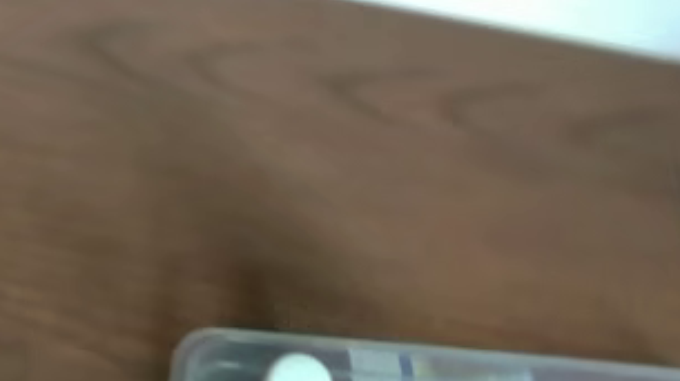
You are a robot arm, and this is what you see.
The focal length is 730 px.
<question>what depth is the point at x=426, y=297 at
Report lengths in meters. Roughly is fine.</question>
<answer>Approx. 0.49 meters.</answer>
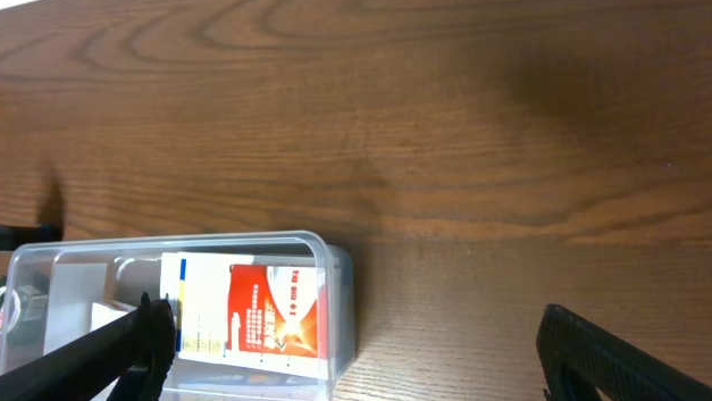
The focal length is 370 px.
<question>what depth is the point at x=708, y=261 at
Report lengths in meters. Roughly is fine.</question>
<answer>Approx. 0.26 meters.</answer>
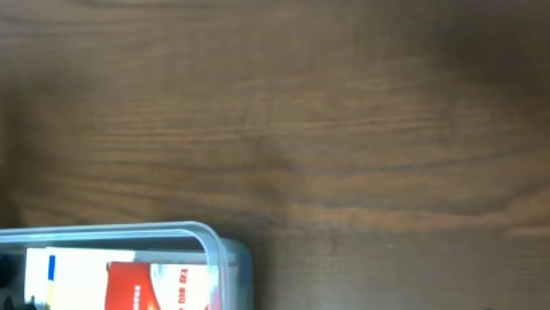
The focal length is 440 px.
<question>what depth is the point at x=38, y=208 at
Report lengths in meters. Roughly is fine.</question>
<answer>Approx. 0.40 meters.</answer>
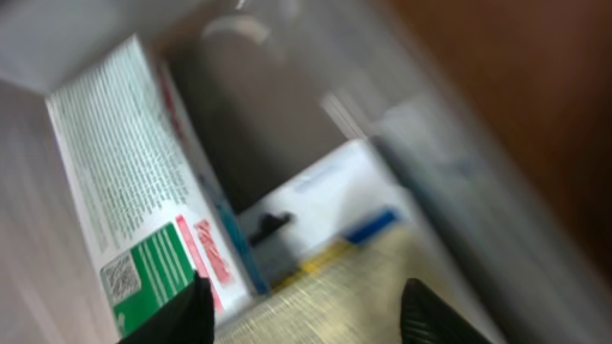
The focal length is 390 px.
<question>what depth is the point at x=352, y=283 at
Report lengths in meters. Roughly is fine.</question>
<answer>Approx. 0.14 meters.</answer>
